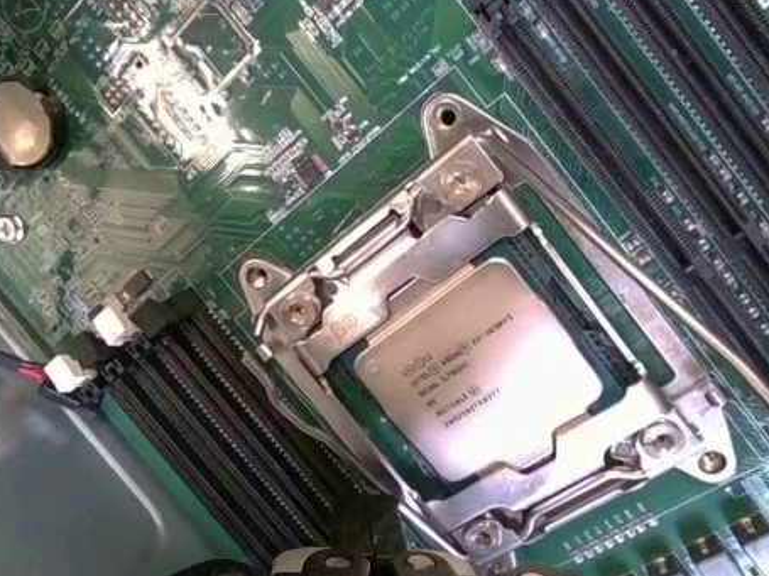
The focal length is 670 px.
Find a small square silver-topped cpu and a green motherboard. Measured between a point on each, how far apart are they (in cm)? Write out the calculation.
Small square silver-topped cpu: pixel (475, 374), depth ≈ 14.7 cm
Green motherboard: pixel (310, 44), depth ≈ 14.4 cm
Difference across the image ≈ 8.0 cm
Depth difference = 14.7 - 14.4 = 0.3 cm
Total distance = √(difference across the image² + depth difference²) = √(8.0² + 0.3²) = 8.0 cm
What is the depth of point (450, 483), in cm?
15.8
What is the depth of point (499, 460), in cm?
15.2
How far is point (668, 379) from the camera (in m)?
0.142
